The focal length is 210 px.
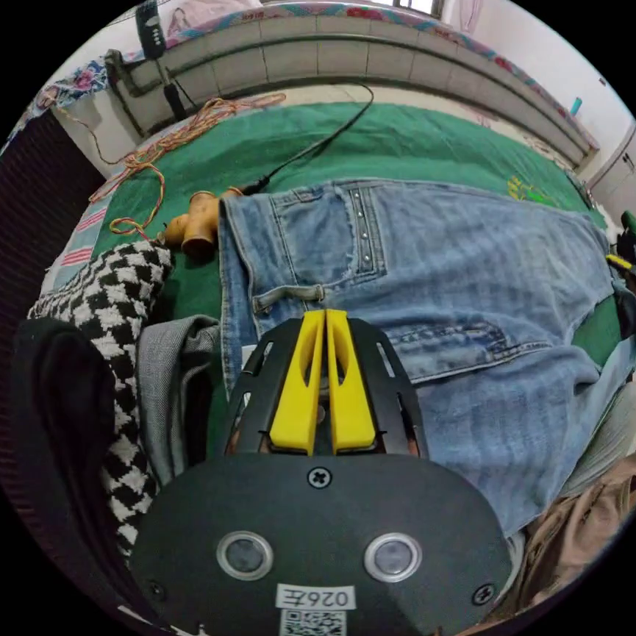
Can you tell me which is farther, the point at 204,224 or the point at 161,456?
the point at 204,224

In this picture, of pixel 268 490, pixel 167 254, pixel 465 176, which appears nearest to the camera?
pixel 268 490

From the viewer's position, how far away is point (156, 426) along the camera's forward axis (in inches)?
4.60

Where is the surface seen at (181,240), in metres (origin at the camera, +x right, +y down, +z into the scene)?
(-0.185, -0.105, 0.235)

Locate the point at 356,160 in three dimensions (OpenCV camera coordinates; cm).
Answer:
(6.5, -27.3, 29.5)

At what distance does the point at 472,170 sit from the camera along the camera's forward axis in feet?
0.944

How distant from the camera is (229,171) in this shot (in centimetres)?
30.0

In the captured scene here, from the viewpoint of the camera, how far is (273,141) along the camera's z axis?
29.4cm

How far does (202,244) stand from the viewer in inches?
9.22

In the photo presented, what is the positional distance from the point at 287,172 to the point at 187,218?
0.175 meters

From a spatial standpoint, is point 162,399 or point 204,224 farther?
point 204,224

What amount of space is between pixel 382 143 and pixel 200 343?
17.27 inches

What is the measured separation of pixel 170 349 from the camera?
0.438 ft

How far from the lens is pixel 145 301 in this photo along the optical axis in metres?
0.162

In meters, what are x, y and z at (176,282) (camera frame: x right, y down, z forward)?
(-0.193, -0.048, 0.241)

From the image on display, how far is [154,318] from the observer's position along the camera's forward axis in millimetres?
225

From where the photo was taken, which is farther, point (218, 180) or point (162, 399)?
point (218, 180)

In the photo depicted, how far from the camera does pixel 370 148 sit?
0.979 ft

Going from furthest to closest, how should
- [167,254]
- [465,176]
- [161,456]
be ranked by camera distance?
[465,176] > [167,254] > [161,456]

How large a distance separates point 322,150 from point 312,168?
0.180 ft

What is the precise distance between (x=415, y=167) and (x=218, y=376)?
445 millimetres

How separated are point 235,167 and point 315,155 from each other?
0.145 m

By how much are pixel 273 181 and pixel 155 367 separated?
30.4 centimetres
